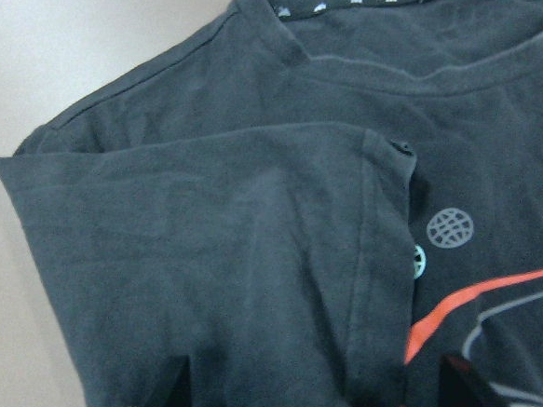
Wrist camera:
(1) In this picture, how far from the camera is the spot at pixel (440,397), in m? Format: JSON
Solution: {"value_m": 0.134}
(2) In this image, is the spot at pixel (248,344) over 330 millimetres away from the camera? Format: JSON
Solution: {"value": false}
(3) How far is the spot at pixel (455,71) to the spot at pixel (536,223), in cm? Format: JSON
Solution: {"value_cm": 8.8}
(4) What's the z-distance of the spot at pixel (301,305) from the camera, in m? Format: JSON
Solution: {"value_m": 0.170}
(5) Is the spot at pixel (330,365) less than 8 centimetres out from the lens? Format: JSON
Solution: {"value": false}
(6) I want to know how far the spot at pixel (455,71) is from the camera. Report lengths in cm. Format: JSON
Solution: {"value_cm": 22.6}
